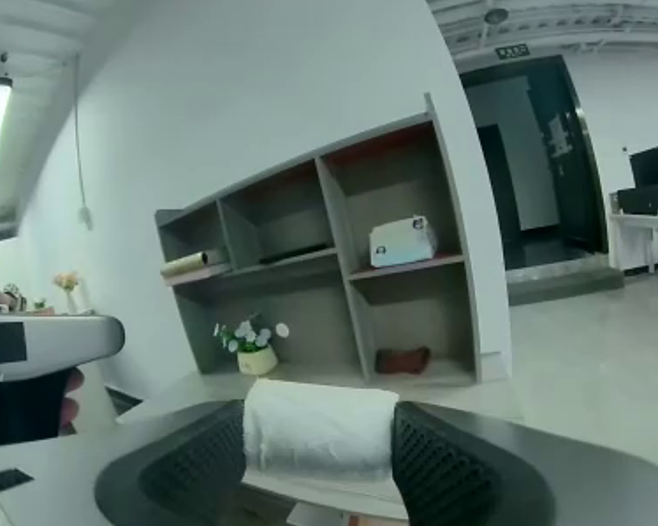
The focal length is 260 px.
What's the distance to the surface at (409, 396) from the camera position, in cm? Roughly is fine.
50cm
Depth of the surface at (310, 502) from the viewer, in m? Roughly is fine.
0.29m
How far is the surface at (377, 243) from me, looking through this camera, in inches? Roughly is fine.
22in
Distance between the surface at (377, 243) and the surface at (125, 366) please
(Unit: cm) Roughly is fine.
168cm
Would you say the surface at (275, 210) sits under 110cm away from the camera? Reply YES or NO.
YES
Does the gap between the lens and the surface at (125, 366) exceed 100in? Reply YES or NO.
NO
